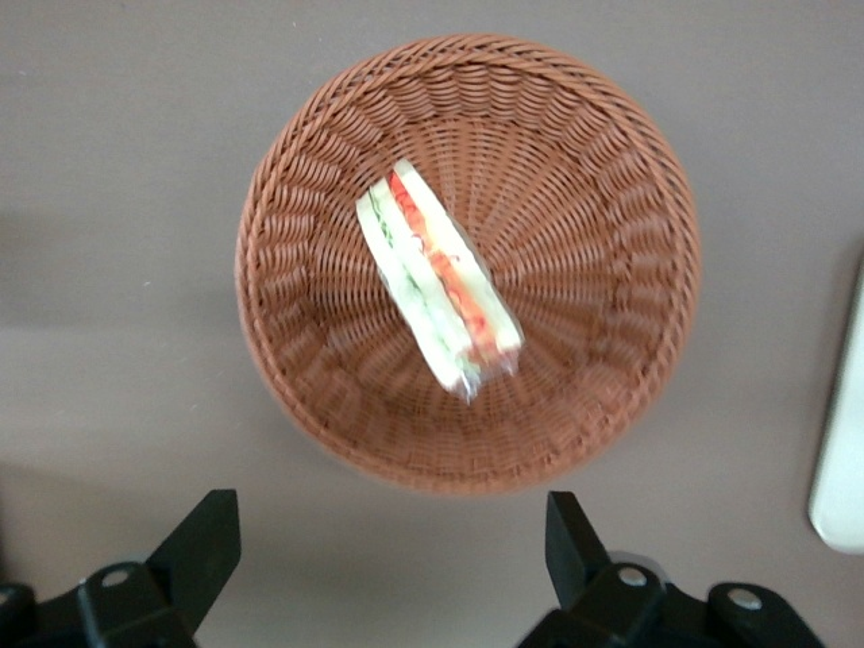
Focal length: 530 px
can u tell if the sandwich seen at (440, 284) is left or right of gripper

right

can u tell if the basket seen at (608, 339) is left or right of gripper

right

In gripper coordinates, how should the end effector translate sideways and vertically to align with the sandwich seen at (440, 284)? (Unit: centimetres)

1.6 right; 5.6 up

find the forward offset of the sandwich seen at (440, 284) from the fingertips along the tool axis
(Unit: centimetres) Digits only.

14.1

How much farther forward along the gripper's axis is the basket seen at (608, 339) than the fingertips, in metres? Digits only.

0.215

